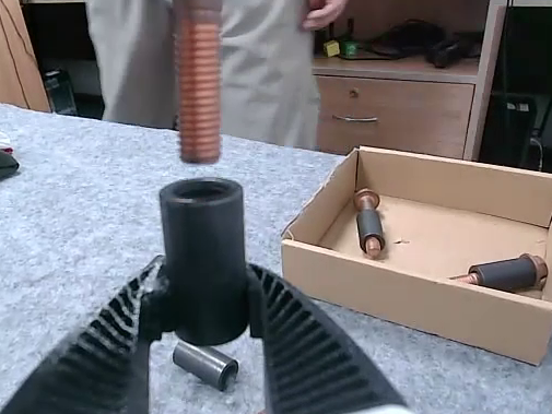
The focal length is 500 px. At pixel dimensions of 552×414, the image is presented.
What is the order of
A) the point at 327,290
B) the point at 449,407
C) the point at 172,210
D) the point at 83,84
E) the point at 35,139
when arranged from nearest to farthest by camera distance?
the point at 172,210 < the point at 449,407 < the point at 327,290 < the point at 35,139 < the point at 83,84

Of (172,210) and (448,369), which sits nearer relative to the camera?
(172,210)

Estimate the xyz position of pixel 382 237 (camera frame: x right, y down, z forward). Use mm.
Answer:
(74, 21, 350)

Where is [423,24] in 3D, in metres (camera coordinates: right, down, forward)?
(0.362, -0.450, 1.255)

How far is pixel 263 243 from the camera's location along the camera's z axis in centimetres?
36.5

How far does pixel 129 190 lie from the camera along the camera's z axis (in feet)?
1.46

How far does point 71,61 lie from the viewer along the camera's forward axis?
2.01 metres

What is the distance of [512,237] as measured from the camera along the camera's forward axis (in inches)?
14.10

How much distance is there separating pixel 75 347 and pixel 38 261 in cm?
29.3

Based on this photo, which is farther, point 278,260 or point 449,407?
point 278,260

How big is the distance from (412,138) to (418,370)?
95.6 centimetres

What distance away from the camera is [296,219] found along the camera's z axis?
1.066 feet

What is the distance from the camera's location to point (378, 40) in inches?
51.98

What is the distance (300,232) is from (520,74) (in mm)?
1219

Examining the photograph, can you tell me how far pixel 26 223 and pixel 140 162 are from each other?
0.421 feet

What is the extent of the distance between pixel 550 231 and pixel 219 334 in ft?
1.02

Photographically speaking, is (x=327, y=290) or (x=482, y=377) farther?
(x=327, y=290)

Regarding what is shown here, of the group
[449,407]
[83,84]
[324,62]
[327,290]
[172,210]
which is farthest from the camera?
[83,84]

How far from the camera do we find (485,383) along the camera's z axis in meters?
0.26

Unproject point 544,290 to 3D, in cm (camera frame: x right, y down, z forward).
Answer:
(15.8, 4.9, 30.3)

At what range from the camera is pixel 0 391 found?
0.26 m

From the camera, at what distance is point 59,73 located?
199.1 centimetres

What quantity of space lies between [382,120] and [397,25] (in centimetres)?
29.4
